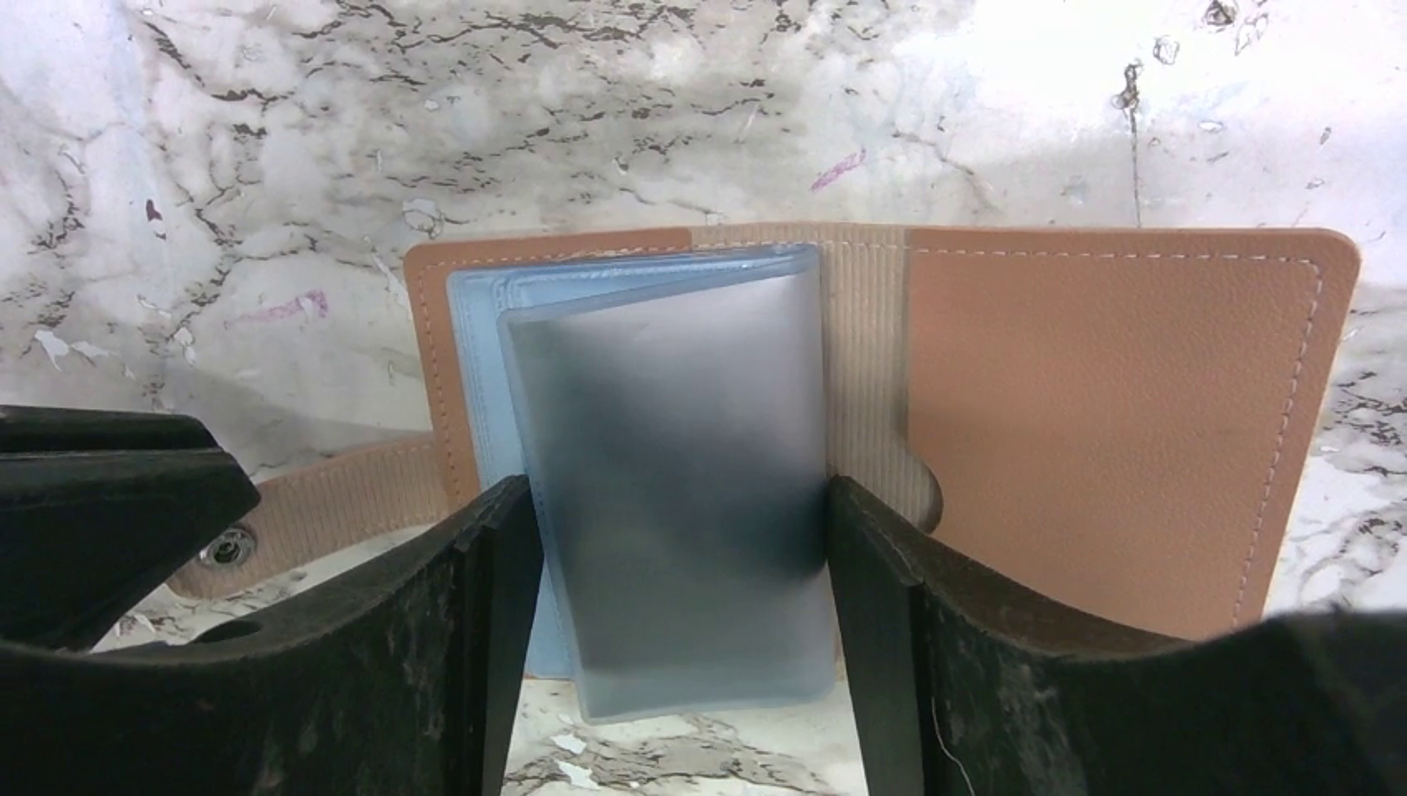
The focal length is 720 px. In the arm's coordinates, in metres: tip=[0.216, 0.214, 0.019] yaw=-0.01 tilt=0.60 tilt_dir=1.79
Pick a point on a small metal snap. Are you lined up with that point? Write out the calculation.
Small metal snap: pixel (226, 551)
Where the gripper would land, going straight down: (682, 493)
Gap right in the picture ≈ -0.091 m
Gap up in the picture ≈ -0.009 m
Picture right, in the arm's axes = (cos(yaw), sin(yaw)) = (cos(-0.01), sin(-0.01)) = (1.000, -0.010)
Picture up, in the arm's axes = (-sin(yaw), cos(yaw)) = (0.010, 1.000)
Move = gap right × picture right + gap up × picture up = -0.091 × (1.000, -0.010) + (-0.009) × (0.010, 1.000) = (-0.091, -0.008) m
Target = tip + move = (0.216, 0.214) + (-0.091, -0.008) = (0.125, 0.206) m
Distance to move = √((-0.091)² + (-0.008)²) = 0.091 m
Lined up (within 0.02 m)? 0.091 ≥ 0.02, so no
